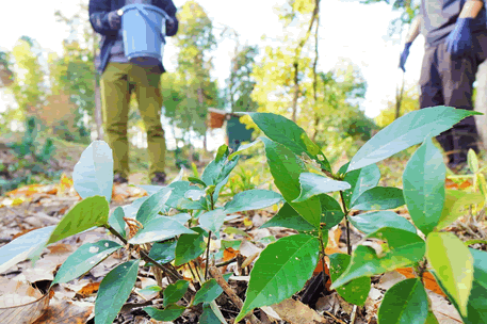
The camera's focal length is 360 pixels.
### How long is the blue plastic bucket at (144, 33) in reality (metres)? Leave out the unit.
0.32

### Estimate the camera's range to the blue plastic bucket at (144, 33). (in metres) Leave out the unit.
1.90

